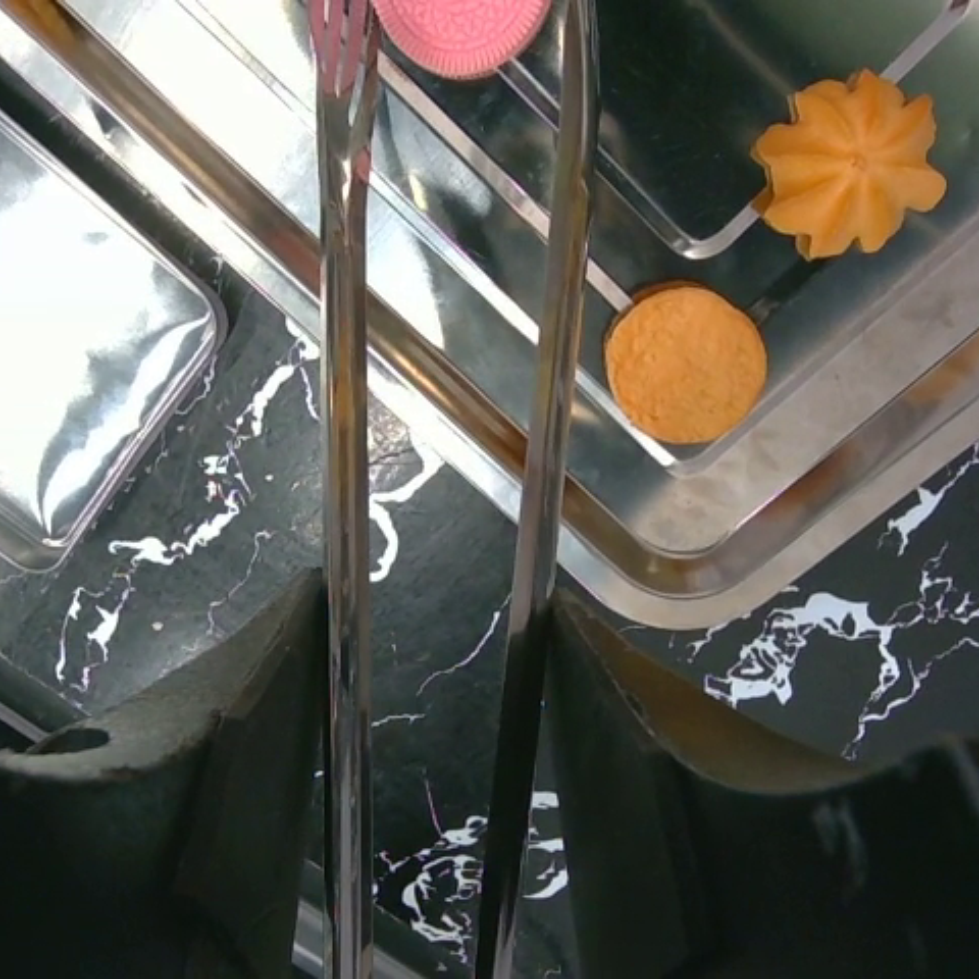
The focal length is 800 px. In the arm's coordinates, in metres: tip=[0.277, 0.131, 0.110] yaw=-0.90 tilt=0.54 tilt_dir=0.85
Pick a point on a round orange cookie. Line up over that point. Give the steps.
Round orange cookie: pixel (686, 364)
Where the gripper would land: (474, 459)
Gap right in the picture ≈ 0.059 m
Gap up in the picture ≈ 0.029 m
Picture right, in the arm's axes = (cos(yaw), sin(yaw)) = (cos(-0.90), sin(-0.90)) = (0.622, -0.783)
Picture up, in the arm's axes = (-sin(yaw), cos(yaw)) = (0.783, 0.622)
Move = gap right * picture right + gap up * picture up = 0.059 * (0.622, -0.783) + 0.029 * (0.783, 0.622) = (0.059, -0.028) m
New position = tip + move = (0.277, 0.131) + (0.059, -0.028) = (0.336, 0.103) m
Length of the move = sqrt(0.059^2 + (-0.028)^2) = 0.065 m
Lined up to begin with (within 0.02 m)? 0.065 >= 0.02, so no
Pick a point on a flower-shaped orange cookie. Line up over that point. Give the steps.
Flower-shaped orange cookie: pixel (847, 160)
Where the gripper would land: (474, 459)
Gap right in the picture ≈ 0.092 m
Gap up in the picture ≈ 0.080 m
Picture right, in the arm's axes = (cos(yaw), sin(yaw)) = (cos(-0.90), sin(-0.90)) = (0.622, -0.783)
Picture up, in the arm's axes = (-sin(yaw), cos(yaw)) = (0.783, 0.622)
Move = gap right * picture right + gap up * picture up = 0.092 * (0.622, -0.783) + 0.080 * (0.783, 0.622) = (0.120, -0.022) m
New position = tip + move = (0.277, 0.131) + (0.120, -0.022) = (0.397, 0.109) m
Length of the move = sqrt(0.120^2 + (-0.022)^2) = 0.122 m
Lined up to begin with (within 0.02 m)? 0.122 >= 0.02, so no
